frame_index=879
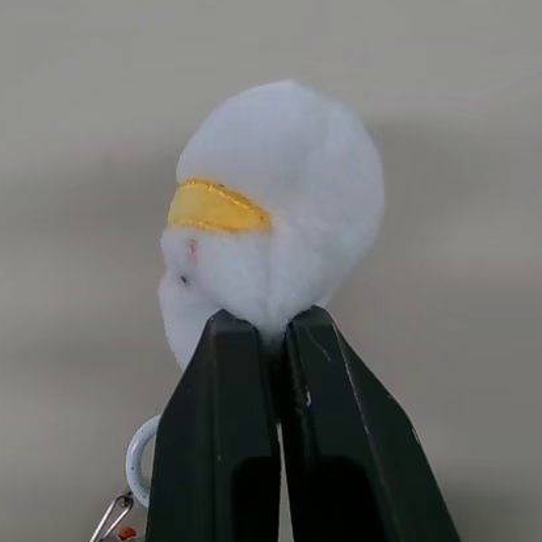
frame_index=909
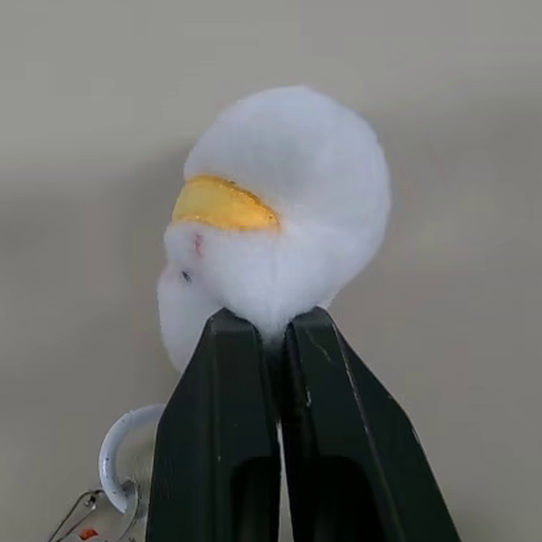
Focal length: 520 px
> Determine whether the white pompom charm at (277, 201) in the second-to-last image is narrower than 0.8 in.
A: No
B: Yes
A
